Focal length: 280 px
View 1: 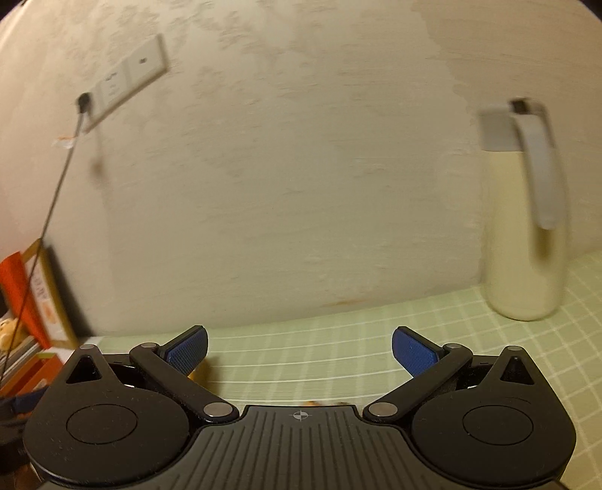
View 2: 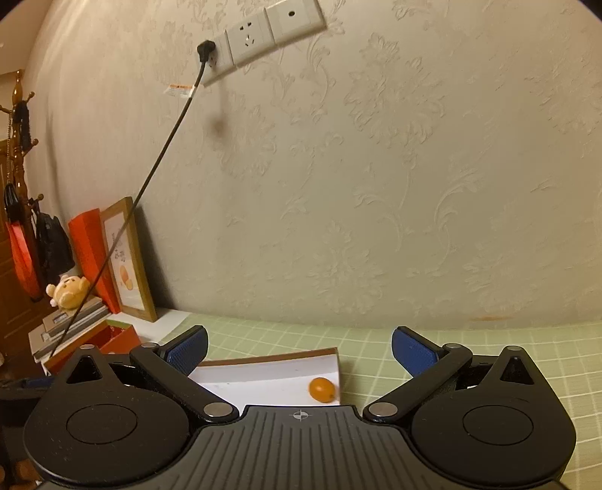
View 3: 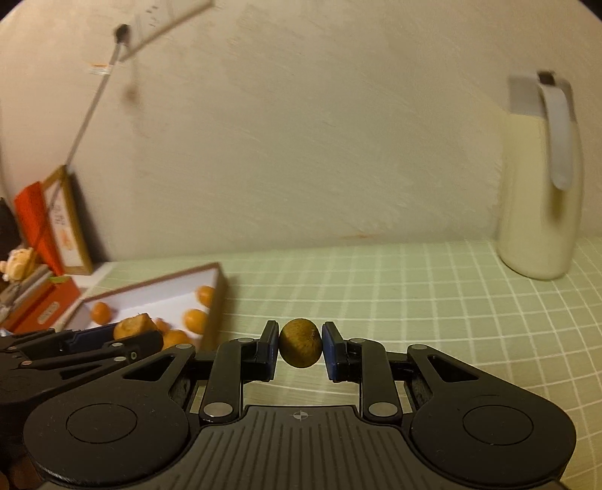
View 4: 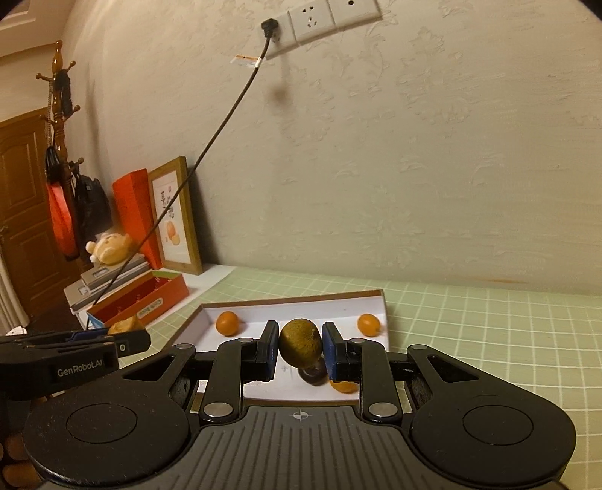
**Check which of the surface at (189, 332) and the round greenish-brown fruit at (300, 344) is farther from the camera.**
The farther one is the surface at (189, 332).

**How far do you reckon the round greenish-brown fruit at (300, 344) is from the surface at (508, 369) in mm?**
It's about 306 millimetres.

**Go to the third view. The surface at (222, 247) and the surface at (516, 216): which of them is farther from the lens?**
The surface at (222, 247) is farther.

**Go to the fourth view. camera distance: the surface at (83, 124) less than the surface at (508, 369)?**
No

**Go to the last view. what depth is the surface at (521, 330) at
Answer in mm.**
It's about 303 millimetres away.

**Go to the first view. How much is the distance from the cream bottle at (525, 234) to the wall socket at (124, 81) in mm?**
approx 674 millimetres

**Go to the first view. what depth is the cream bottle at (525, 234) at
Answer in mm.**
It's roughly 241 millimetres from the lens.

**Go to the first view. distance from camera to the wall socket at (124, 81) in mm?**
It's roughly 376 millimetres from the lens.

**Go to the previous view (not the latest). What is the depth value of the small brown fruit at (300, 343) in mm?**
117 millimetres from the camera.

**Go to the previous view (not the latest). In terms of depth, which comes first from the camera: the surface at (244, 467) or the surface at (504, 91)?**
the surface at (244, 467)

